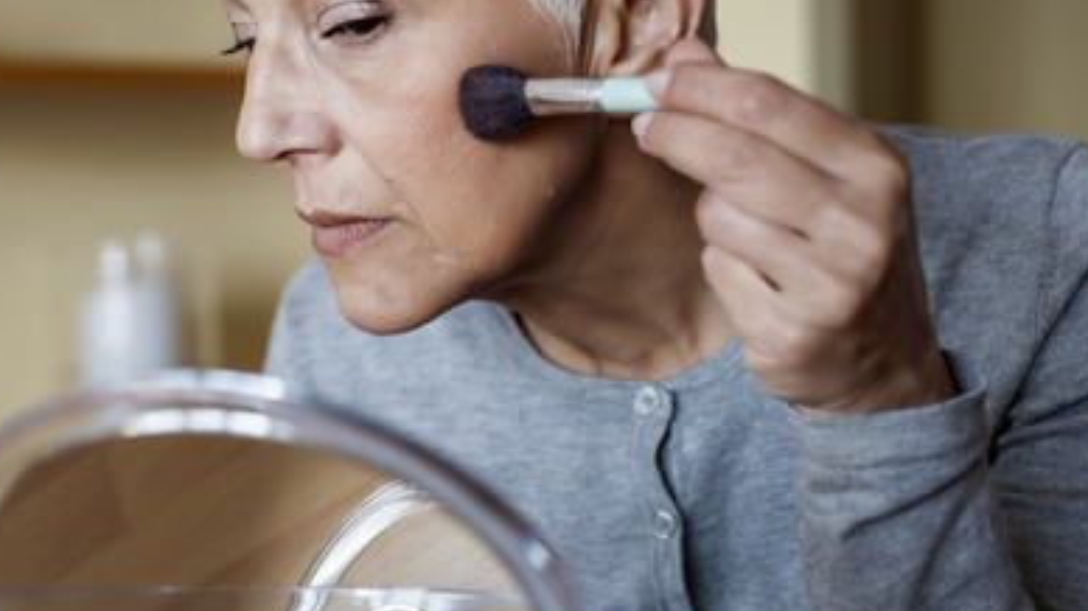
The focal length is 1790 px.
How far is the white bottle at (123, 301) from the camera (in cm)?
221.9
